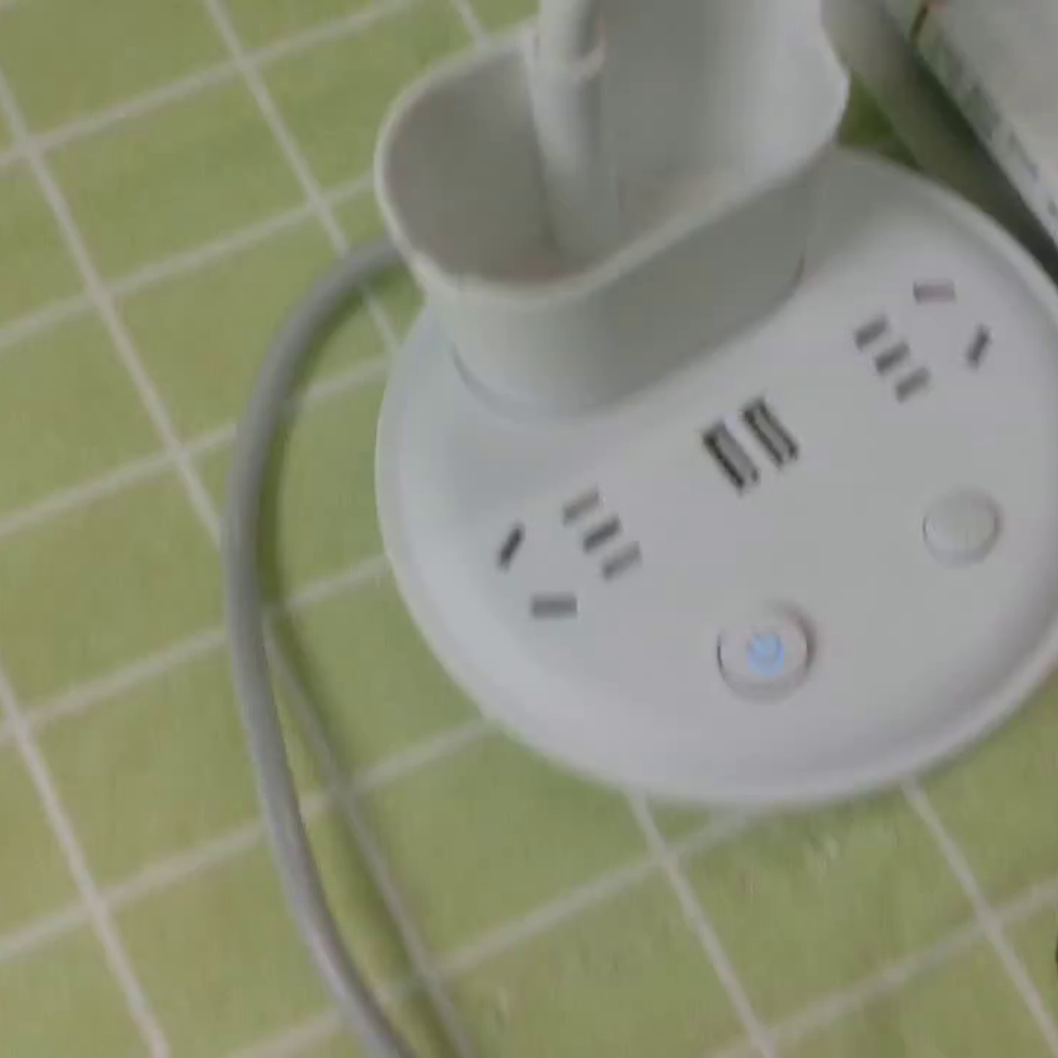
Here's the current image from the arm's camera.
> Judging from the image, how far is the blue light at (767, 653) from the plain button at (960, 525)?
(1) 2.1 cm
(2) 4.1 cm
2
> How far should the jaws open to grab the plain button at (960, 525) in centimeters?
1.3 cm.
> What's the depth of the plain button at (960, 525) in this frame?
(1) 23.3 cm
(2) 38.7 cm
1
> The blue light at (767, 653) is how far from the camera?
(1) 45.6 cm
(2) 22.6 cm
2
